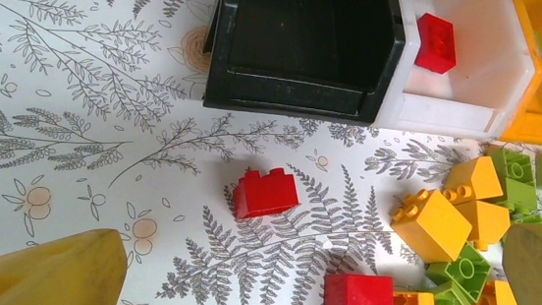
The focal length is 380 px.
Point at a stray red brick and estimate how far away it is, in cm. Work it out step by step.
Location: (266, 192)
Edges: (233, 195), (296, 188)
Span in the image = √((296 - 233)² + (195 - 188)²) = 63 px
Actual span ≈ 4.0 cm
Depth = focal length × actual span / span in the image = 380 × 4.0 / 63 = 24.1 cm
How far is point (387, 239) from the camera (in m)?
0.28
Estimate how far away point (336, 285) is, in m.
0.23
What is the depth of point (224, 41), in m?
0.22
